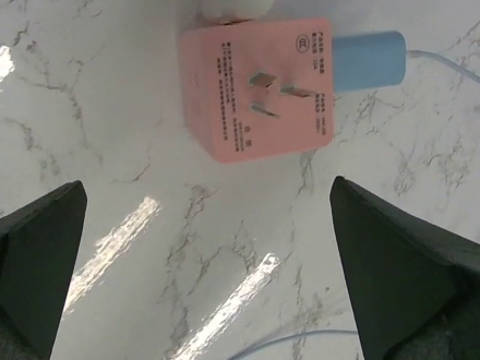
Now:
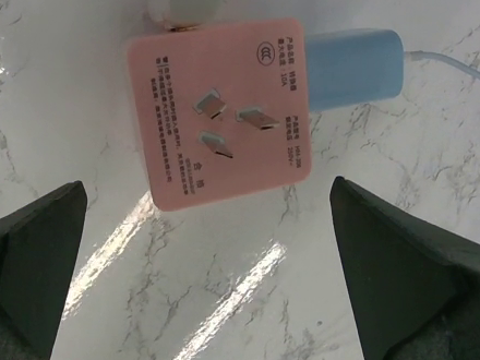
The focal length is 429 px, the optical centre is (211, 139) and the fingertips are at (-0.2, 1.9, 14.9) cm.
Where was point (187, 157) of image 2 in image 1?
[239, 121]
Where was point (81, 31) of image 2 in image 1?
[147, 24]
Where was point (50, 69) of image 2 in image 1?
[120, 54]
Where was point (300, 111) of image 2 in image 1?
[326, 90]
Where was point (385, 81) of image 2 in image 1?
[391, 73]
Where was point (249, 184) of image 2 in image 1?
[285, 145]
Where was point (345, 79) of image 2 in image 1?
[360, 67]
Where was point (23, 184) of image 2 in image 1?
[91, 150]
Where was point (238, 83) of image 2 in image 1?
[281, 65]
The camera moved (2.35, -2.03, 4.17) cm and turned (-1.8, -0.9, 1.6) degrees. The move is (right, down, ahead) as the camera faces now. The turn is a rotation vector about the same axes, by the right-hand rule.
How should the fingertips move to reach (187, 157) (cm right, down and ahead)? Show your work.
In image 1: (239, 121)
Lens distortion: small
With the camera's turn undone = (239, 121) rotated by (1.8, 0.9, -1.6) degrees = (245, 107)
Shift in x = 245 - 187 = 58 px
Pixels from centre = 245 - 211 = 34 px
Depth = (focal length · move right - pixels from centre · move ahead) / shift = (429 · 2.35 - 34 · 4.17) / 58 = (1008.15 - 141.78) / 58 = 866.37 / 58 = 14.9 cm
Right of the camera = (x - centre x) · depth / focal length = (187 - 211) · 14.9 / 429 = -0.8 cm
Down from the camera = (y - centre y) · depth / focal length = (157 - 139) · 14.9 / 429 = 0.6 cm
Offset = (right, down, depth) - fingertips = (-0.8, 0.6, 14.9) - (-0.2, 1.9, 14.9) = (-0.6, -1.3, 0.0) cm
Between the fingers? maybe
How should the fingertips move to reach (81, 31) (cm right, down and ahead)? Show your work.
In image 1: (147, 24)
Lens distortion: small
With the camera's turn undone = (147, 24) rotated by (1.8, 0.9, -1.6) degrees = (150, 11)
Shift in x = 150 - 81 = 69 px
Pixels from centre = 150 - 211 = -61 px
Depth = (focal length · move right - pixels from centre · move ahead) / shift = (429 · 2.35 - (-61) · 4.17) / 69 = (1008.15 - (-254.37)) / 69 = 1262.52 / 69 = 18.3 cm
Right of the camera = (x - centre x) · depth / focal length = (81 - 211) · 18.3 / 429 = -5.5 cm
Down from the camera = (y - centre y) · depth / focal length = (31 - 139) · 18.3 / 429 = -4.6 cm
Offset = (right, down, depth) - fingertips = (-5.5, -4.6, 18.3) - (-0.2, 1.9, 14.9) = (-5.3, -6.5, 3.4) cm
Between the fingers? no
